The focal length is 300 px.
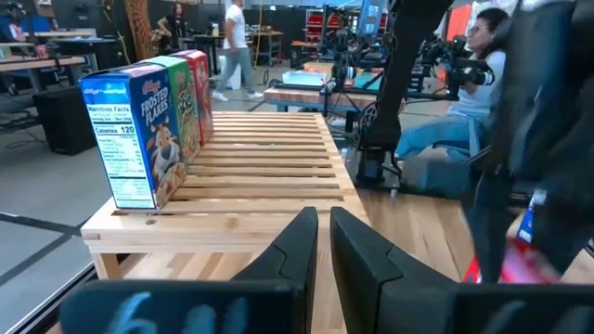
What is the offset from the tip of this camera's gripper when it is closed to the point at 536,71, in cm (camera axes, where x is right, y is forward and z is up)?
(14.6, 8.6, 8.3)

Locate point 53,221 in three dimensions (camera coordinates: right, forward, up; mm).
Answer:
(-1618, 1958, -340)

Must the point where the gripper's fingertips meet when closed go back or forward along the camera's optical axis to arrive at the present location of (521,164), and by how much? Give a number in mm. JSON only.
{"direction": "forward", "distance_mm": 98}

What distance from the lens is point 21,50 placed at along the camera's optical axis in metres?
2.885

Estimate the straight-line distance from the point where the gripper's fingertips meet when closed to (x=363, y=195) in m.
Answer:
0.569

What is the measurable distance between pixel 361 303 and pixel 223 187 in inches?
10.78

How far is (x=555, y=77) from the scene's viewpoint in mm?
189

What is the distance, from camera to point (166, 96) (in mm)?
283

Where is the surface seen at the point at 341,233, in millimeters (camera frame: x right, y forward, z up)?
(12, 86, -18)

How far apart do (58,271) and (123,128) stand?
182.3 centimetres

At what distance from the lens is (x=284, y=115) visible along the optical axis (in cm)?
60.0

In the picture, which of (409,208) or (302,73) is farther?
(302,73)

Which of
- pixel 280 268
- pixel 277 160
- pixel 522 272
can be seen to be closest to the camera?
pixel 280 268

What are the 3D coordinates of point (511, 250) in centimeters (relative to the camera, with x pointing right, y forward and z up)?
(16.6, 23.3, -6.4)

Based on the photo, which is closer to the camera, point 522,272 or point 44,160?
point 522,272

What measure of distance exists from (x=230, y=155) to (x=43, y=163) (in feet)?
10.677

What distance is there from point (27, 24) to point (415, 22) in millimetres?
3997

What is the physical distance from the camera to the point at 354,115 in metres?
1.673

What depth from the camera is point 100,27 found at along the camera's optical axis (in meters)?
3.793

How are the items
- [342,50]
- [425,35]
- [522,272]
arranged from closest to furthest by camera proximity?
1. [522,272]
2. [425,35]
3. [342,50]

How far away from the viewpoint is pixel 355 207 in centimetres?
29.7

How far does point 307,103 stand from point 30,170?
261.9 cm

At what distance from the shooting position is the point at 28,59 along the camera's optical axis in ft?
9.173

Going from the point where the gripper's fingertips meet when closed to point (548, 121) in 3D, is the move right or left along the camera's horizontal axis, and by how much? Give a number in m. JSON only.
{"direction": "right", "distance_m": 0.153}

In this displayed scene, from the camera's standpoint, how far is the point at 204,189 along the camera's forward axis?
0.318 meters

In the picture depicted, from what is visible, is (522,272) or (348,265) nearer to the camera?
(348,265)

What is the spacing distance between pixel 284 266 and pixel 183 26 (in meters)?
6.306
